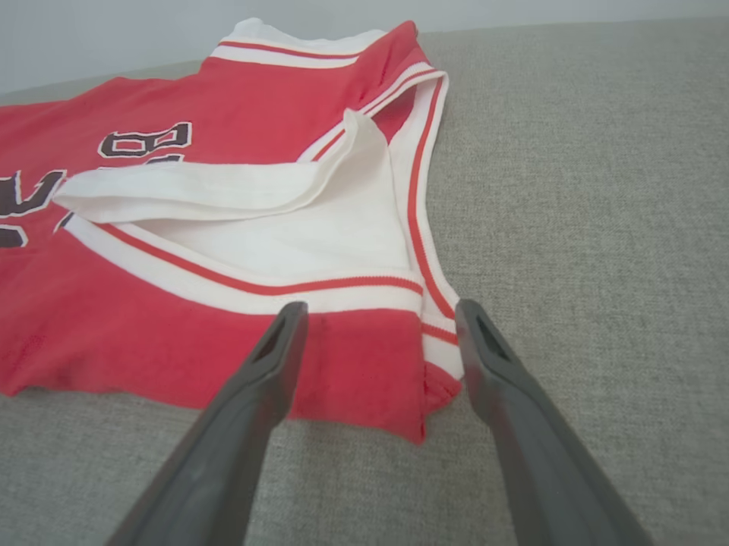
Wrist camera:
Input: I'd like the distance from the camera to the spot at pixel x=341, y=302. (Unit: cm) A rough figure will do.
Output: About 12 centimetres.
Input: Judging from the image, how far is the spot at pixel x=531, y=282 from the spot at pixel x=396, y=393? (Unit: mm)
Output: ~60 millimetres
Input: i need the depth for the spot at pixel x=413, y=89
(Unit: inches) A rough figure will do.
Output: About 8 inches.
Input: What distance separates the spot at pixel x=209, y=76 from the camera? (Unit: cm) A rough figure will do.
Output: 24 centimetres or so.
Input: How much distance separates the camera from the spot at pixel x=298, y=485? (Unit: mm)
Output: It's roughly 106 millimetres from the lens.
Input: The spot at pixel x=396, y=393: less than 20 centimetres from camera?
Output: yes
